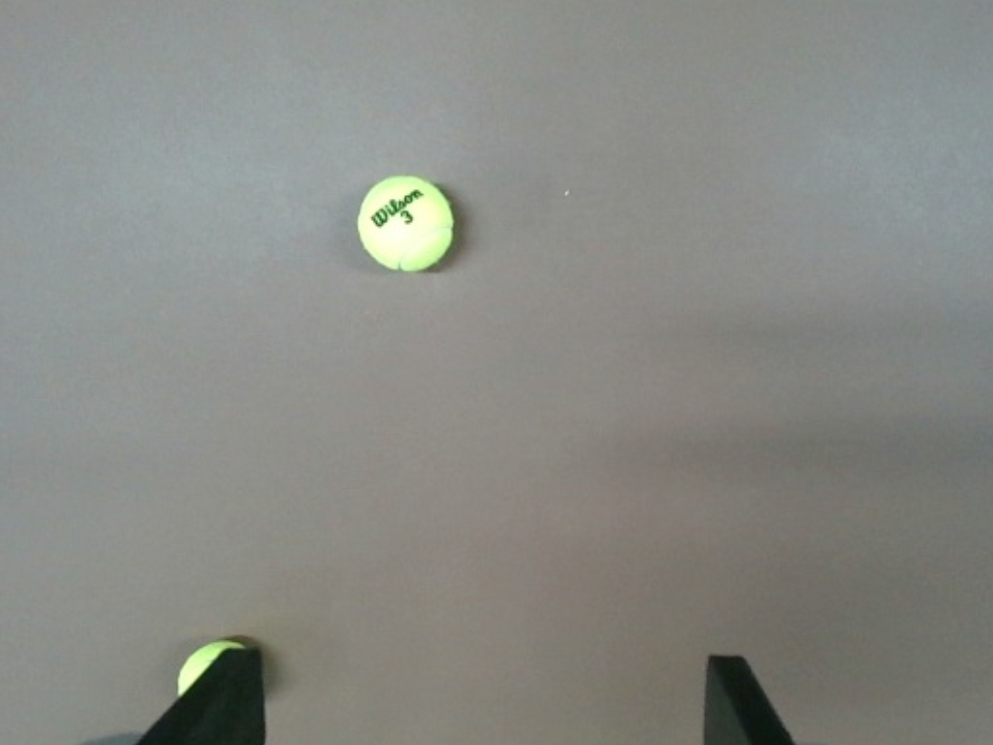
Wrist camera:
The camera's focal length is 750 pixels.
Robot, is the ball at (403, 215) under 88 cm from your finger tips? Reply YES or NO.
YES

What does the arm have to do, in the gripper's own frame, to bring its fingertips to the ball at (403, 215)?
left by 8.1 cm / up by 16.8 cm / forward by 37.8 cm

